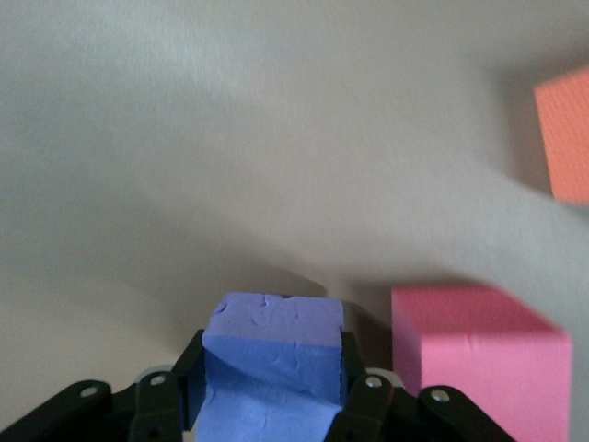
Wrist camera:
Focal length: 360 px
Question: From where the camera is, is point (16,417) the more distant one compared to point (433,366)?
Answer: Yes.

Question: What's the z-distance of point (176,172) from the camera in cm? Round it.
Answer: ~20 cm.

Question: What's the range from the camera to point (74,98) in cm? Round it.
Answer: ~19 cm.

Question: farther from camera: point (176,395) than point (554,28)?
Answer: No.

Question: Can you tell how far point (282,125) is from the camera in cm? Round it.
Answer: ~19 cm.

